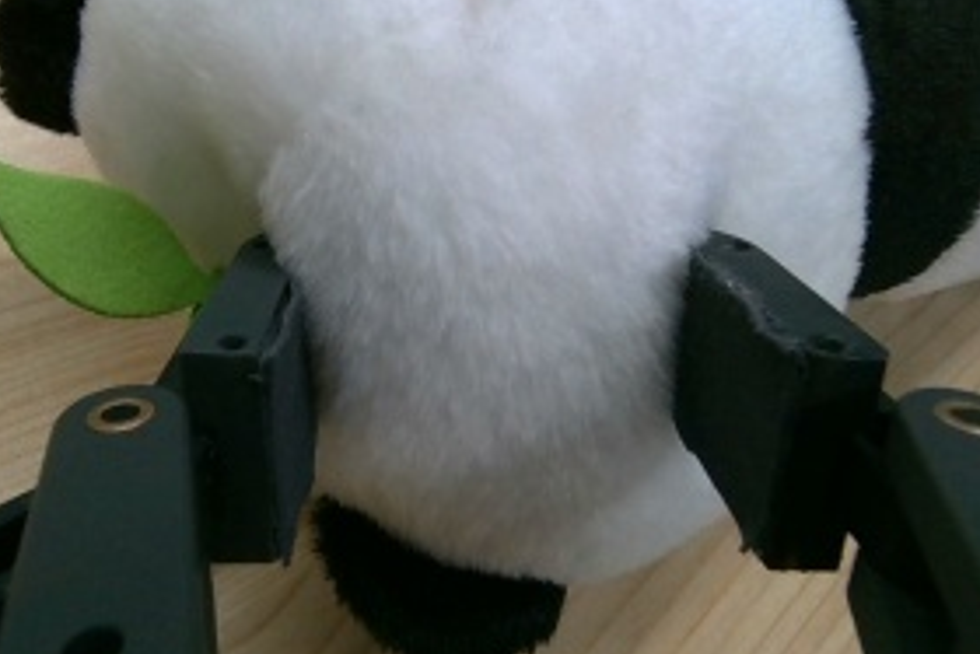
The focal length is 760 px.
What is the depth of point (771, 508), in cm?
6.9
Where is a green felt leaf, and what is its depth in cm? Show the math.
Location: (85, 236)
Endpoints: (52, 288), (103, 185)
Size in the image = sqrt((103 - 52)^2 + (288 - 185)^2) = 115 px
Real size ≈ 1.7 cm
Depth = focal length * real size / size in the image = 760 * 1.7 / 115 = 11.2 cm
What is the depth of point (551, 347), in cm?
8.4
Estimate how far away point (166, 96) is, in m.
0.096
